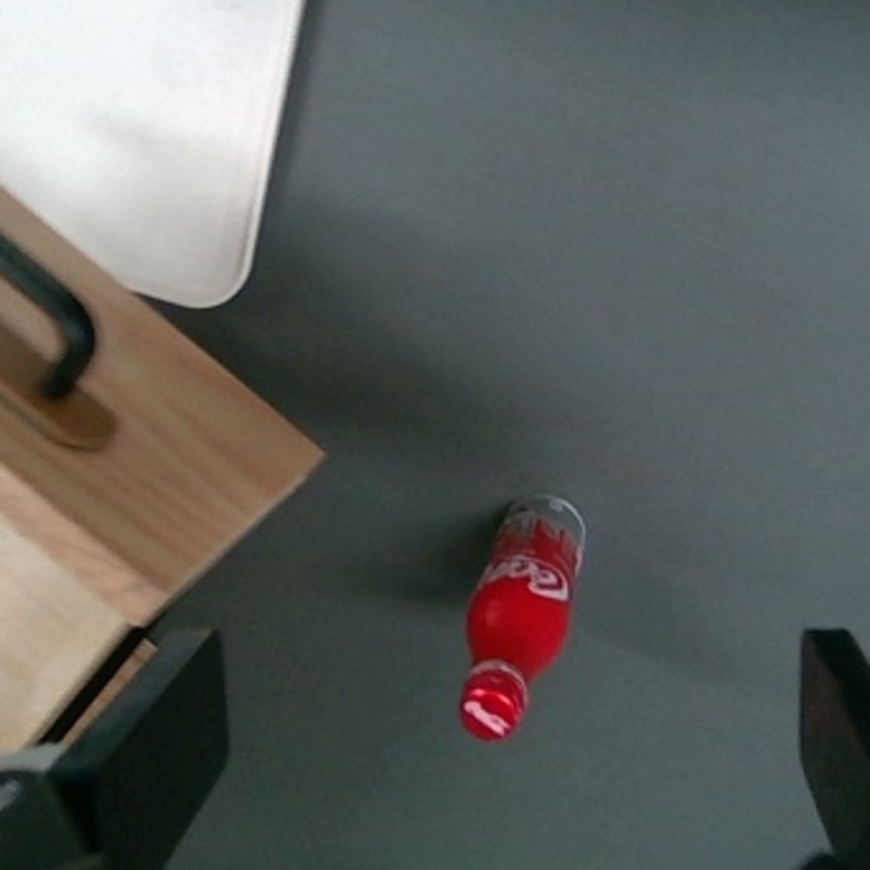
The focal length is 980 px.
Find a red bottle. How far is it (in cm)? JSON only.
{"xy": [527, 586], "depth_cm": 49.8}
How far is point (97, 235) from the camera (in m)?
0.593
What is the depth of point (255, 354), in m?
0.602
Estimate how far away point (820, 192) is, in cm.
55.1
